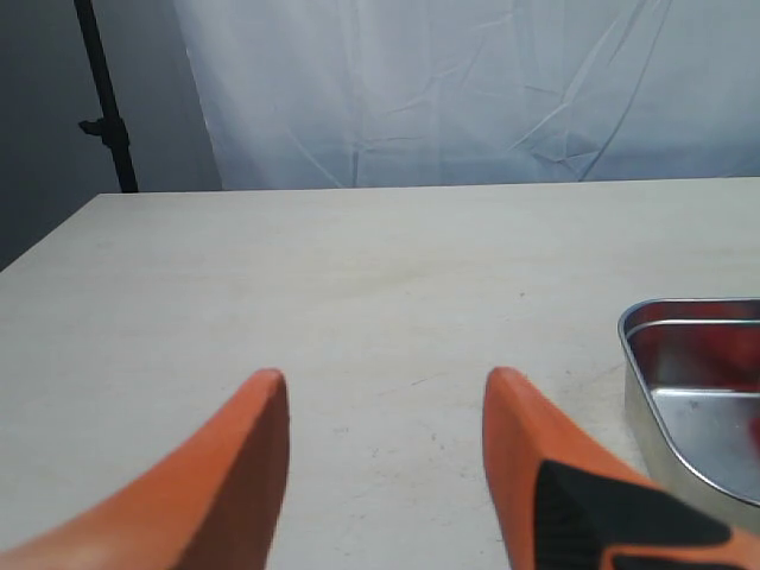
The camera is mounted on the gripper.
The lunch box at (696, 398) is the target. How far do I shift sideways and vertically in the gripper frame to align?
Move 7.9 inches right and 5.6 inches down.
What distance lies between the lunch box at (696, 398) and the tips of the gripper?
Looks like 12.9 inches.
